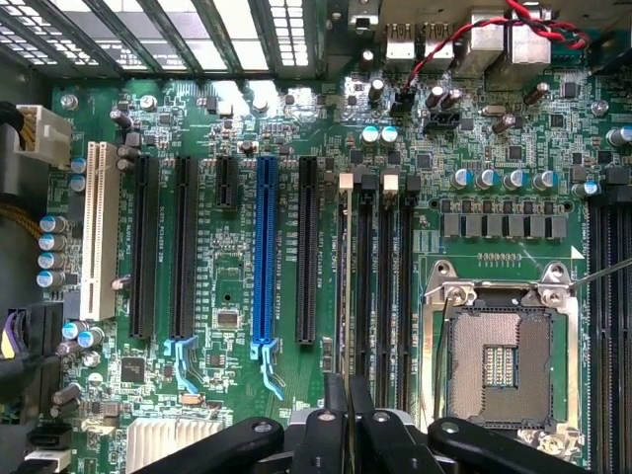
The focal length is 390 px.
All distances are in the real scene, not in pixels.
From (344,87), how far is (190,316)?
141mm

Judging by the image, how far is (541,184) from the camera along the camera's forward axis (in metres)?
0.188

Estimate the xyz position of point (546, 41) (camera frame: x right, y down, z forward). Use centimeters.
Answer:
(10.0, -8.7, 16.7)

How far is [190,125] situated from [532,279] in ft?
0.625

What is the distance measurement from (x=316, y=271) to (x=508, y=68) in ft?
0.423

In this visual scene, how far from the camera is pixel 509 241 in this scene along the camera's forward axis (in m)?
0.193

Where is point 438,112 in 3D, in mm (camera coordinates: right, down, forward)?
(61, -64, 190)

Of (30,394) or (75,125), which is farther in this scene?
(75,125)

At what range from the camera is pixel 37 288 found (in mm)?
196

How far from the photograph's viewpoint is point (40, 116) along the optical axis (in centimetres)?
17.8

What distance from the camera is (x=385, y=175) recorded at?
0.625 ft

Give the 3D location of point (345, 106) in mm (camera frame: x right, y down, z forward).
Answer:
(15, -70, 199)

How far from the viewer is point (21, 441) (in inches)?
7.46

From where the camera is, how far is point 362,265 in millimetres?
194

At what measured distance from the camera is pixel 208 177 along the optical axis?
0.654 ft

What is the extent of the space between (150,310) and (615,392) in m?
0.233

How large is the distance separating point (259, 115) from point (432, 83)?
90mm

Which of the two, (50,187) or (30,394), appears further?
(50,187)

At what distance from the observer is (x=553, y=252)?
0.192m

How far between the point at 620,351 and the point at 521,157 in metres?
0.106
